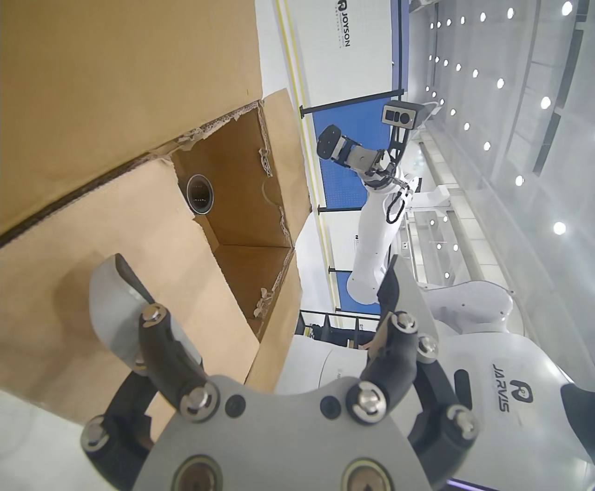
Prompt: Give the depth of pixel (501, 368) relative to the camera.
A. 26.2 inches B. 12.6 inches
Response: B

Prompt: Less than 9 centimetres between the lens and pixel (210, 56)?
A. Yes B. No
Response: B

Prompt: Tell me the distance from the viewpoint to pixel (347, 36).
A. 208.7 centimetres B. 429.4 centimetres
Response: A

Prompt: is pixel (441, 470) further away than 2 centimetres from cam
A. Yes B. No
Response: A

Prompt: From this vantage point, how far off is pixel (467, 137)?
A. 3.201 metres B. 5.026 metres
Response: B

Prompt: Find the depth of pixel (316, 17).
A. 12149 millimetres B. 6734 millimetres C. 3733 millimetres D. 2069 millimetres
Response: D

